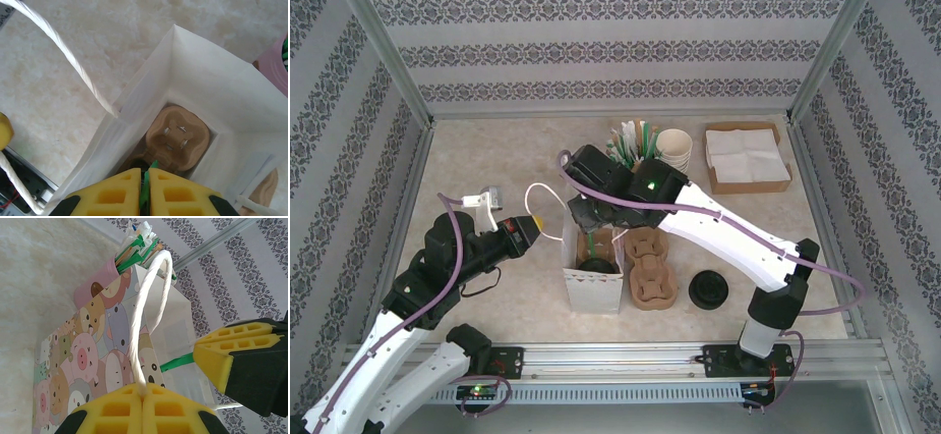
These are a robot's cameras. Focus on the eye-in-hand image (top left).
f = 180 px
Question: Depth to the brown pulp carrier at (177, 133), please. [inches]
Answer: I'd say 13.4 inches.

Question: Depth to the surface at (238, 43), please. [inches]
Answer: I'd say 15.2 inches.

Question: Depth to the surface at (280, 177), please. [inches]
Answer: I'd say 13.3 inches.

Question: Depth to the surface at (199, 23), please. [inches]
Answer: I'd say 15.8 inches.

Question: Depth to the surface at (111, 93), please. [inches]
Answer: I'd say 15.6 inches.

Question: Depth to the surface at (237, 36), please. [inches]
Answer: I'd say 15.3 inches.

